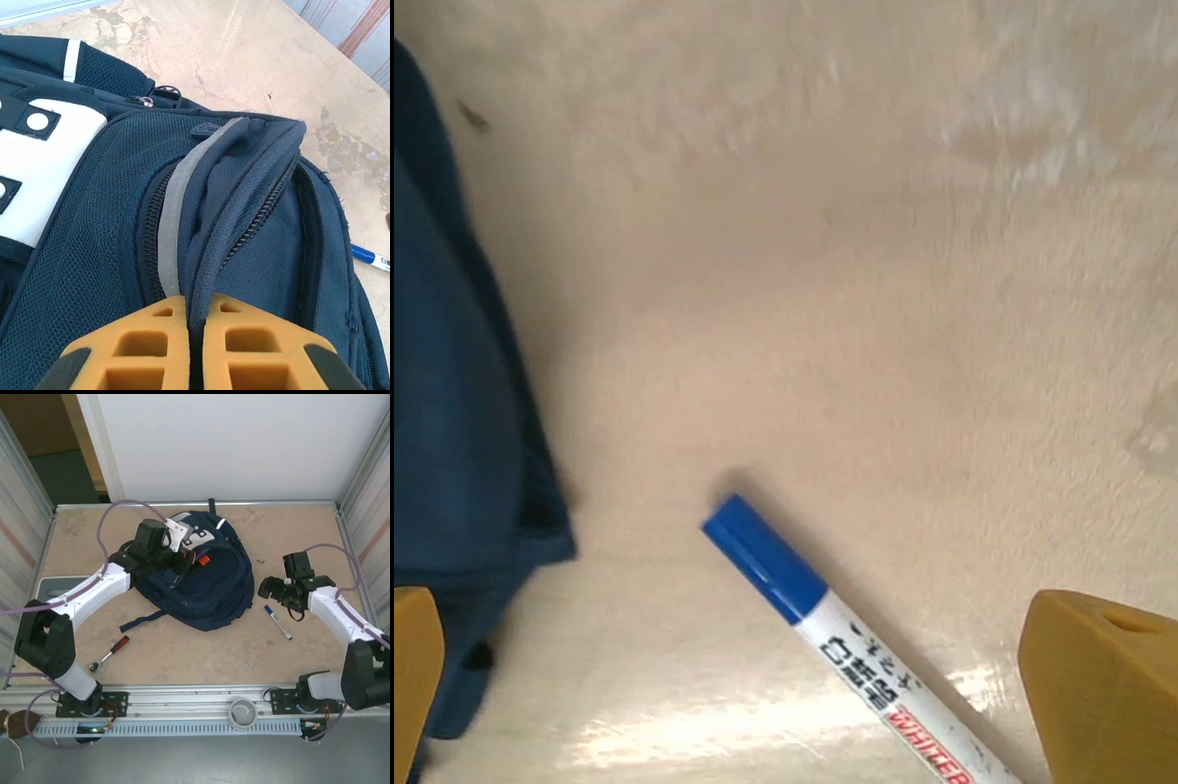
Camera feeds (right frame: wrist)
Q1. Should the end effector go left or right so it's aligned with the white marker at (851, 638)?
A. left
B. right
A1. B. right

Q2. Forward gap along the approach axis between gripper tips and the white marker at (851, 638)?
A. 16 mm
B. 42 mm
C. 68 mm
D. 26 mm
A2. B. 42 mm

